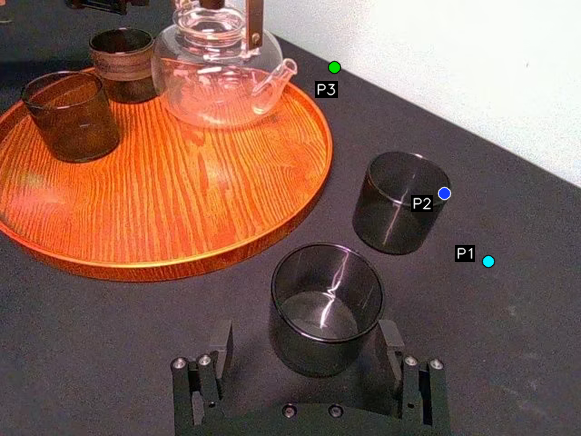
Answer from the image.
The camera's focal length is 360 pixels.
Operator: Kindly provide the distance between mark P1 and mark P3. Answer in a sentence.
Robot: A straight line from mark P1 to mark P3 would be 0.344 m long.
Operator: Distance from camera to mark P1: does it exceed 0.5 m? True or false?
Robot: false
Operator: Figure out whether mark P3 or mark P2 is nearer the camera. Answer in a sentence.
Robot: Checking mark P2 against mark P3, the one with less depth is mark P2.
